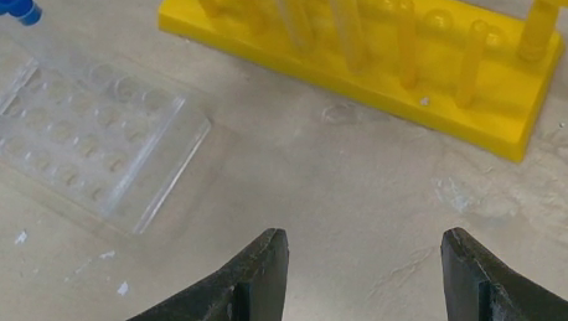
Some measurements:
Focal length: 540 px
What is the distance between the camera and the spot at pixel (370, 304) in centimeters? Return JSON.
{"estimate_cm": 26.3}
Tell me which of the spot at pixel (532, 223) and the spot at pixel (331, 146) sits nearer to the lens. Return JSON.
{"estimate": "spot at pixel (532, 223)"}
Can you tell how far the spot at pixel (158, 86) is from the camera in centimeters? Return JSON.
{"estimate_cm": 33.8}
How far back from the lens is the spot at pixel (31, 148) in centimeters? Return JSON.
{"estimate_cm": 34.4}
